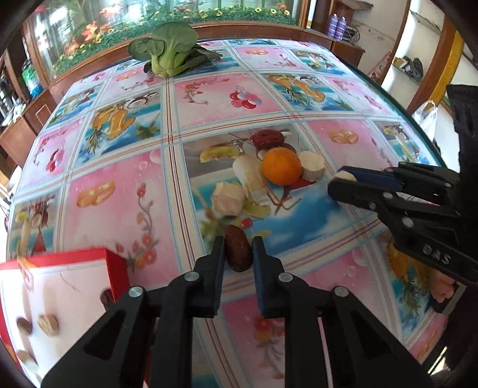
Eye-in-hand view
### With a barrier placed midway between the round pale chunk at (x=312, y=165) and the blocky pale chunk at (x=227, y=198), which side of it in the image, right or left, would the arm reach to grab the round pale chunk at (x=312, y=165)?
Right.

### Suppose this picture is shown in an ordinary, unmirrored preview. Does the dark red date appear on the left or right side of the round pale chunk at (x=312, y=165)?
Left.

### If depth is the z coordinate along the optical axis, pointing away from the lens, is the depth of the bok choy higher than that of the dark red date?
Yes.

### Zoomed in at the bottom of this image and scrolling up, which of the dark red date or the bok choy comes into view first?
The dark red date.

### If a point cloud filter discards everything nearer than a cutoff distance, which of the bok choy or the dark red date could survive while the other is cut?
The bok choy.

